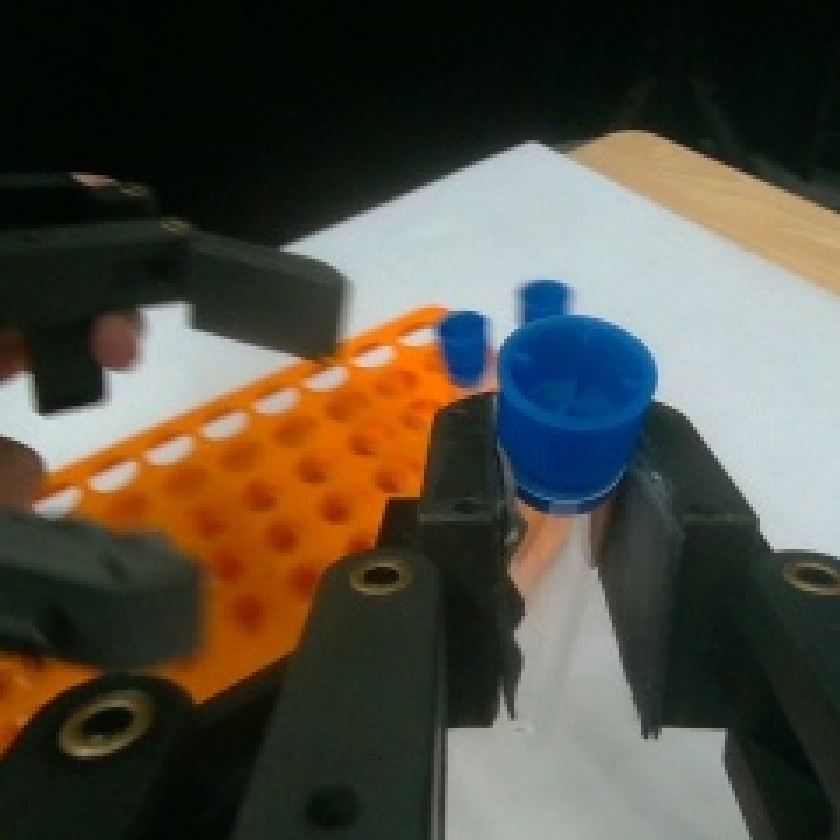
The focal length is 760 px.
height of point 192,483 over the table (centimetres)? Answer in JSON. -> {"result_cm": 4.7}
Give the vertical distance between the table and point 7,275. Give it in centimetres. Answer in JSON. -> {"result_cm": 17.2}
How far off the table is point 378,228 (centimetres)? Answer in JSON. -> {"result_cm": 0.0}
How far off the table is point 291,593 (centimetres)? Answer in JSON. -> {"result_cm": 4.7}
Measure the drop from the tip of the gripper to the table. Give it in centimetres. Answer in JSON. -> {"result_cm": 16.8}
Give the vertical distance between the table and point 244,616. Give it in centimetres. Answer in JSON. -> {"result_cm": 4.7}
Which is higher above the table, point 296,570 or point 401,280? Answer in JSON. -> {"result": "point 296,570"}
